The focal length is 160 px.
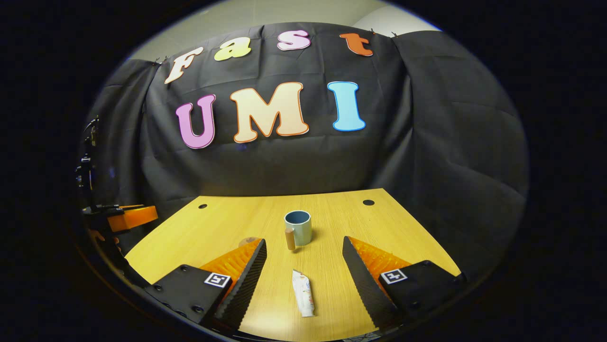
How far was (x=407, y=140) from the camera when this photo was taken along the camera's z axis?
29.30 inches

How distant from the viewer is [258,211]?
0.628 metres

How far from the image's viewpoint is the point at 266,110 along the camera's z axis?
662mm

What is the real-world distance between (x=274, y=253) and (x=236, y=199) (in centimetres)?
45.7

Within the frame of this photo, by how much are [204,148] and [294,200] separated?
1.859 ft

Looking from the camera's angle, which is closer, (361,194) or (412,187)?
(361,194)

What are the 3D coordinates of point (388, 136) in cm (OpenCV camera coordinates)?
(48.2, -24.7, 74.3)

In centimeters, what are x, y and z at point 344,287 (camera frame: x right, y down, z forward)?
(9.6, 29.6, 25.0)

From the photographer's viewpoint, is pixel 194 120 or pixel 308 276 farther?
pixel 194 120

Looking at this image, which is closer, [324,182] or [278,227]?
[278,227]

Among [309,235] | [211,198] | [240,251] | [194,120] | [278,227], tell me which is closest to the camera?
[240,251]

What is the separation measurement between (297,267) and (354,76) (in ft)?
3.226

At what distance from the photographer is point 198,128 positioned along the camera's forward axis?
2.039 ft

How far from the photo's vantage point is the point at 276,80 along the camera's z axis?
0.615 m

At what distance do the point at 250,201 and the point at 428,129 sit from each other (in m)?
1.066

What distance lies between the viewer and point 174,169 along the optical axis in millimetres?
597

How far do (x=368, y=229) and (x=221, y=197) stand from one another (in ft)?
2.448

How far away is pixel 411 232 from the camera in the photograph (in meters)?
0.398

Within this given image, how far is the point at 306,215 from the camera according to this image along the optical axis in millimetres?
443

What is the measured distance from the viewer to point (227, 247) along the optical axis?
395 millimetres

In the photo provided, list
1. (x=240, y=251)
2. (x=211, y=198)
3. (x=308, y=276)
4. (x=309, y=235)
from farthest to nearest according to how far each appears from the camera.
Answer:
(x=211, y=198) > (x=309, y=235) > (x=308, y=276) > (x=240, y=251)

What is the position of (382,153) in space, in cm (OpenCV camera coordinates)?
(45.1, -14.0, 77.5)

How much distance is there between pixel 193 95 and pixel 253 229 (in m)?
0.809
